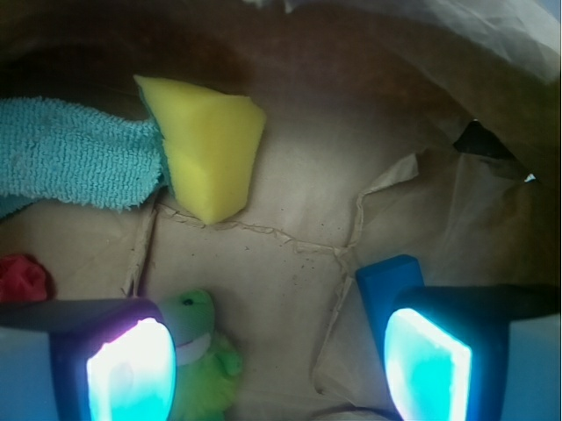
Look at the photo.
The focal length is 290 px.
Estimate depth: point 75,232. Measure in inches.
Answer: About 6.3 in from the camera.
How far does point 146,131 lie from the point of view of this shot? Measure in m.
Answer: 0.124 m.
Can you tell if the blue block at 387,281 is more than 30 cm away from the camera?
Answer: no
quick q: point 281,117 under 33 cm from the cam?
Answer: yes
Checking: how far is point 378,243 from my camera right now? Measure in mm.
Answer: 162 mm.
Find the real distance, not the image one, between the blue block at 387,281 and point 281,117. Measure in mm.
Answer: My estimate is 104 mm.
